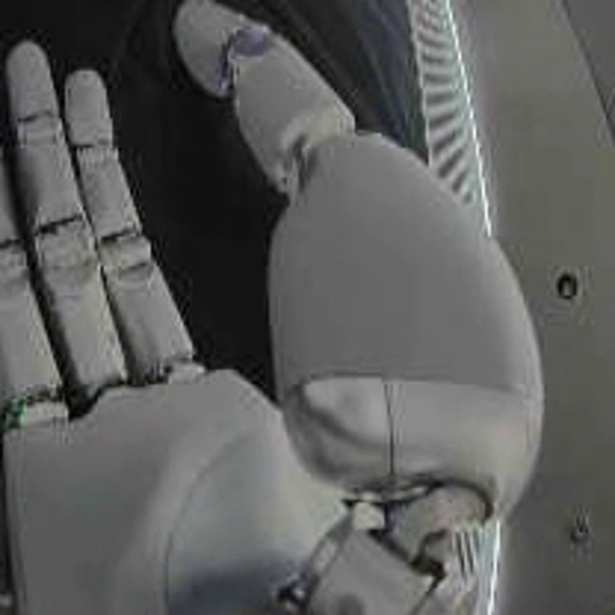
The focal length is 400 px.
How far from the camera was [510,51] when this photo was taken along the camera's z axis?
166.6cm

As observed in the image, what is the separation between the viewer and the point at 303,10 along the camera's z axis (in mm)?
1062

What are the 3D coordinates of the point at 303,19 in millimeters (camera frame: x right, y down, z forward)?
(12, -683, 1059)

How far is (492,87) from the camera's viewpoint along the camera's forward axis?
1.712 metres

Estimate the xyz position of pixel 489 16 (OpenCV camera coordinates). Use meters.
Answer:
(1.021, -1.106, 1.755)

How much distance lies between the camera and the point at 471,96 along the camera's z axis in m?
1.779

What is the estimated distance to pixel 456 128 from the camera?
178.8cm

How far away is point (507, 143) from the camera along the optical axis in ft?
5.367

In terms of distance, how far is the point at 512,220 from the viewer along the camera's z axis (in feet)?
5.195

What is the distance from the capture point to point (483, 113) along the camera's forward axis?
5.677ft

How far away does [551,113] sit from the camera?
4.946ft

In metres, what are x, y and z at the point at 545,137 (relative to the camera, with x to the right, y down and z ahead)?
(1.045, -0.488, 1.518)
